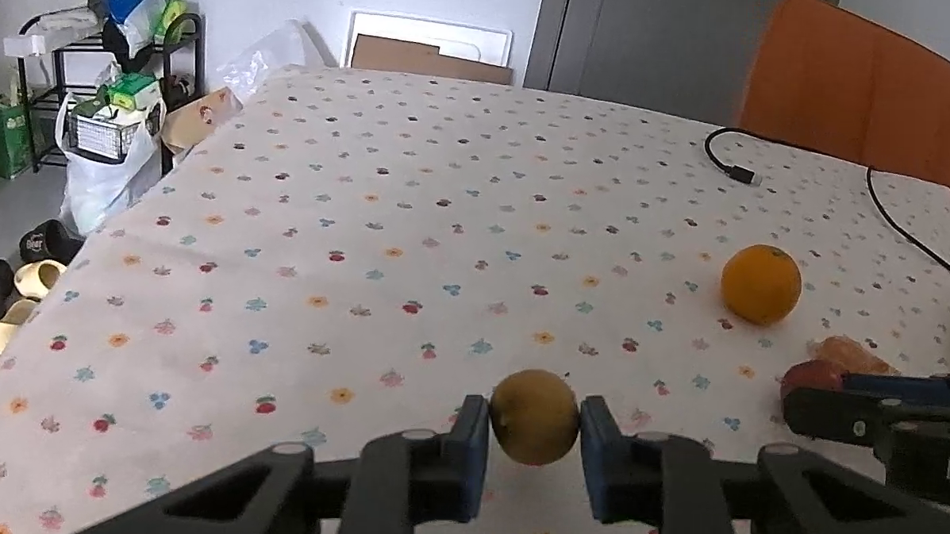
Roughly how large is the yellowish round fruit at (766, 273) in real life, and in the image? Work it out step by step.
Actual size ≈ 3.7 cm
Endpoints: (744, 318), (779, 248)
Size in the image = √((779 − 744)² + (318 − 248)²) = 78 px
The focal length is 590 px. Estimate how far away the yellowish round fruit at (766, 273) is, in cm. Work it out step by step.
Depth = focal length × actual size / size in the image = 590 × 3.7 / 78 = 28.0 cm
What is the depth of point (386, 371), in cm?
19.9
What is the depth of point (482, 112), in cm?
42.5
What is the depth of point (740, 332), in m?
0.26
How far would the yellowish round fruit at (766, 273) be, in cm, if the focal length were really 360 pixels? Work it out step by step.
Depth = focal length × actual size / size in the image = 360 × 3.7 / 78 = 17.1 cm
